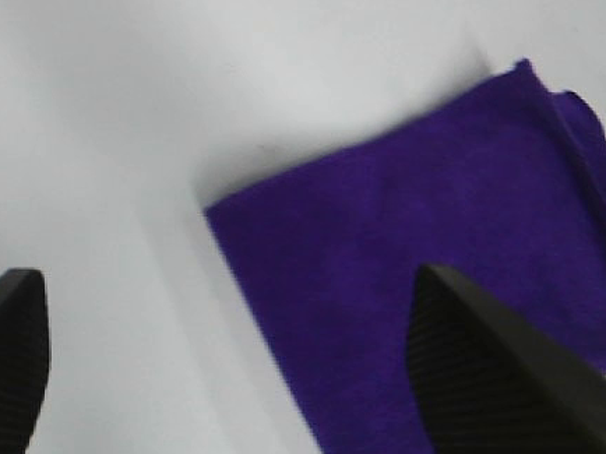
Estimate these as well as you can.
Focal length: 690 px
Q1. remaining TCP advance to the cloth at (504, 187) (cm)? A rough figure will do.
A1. 19

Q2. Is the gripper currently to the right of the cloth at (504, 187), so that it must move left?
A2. no

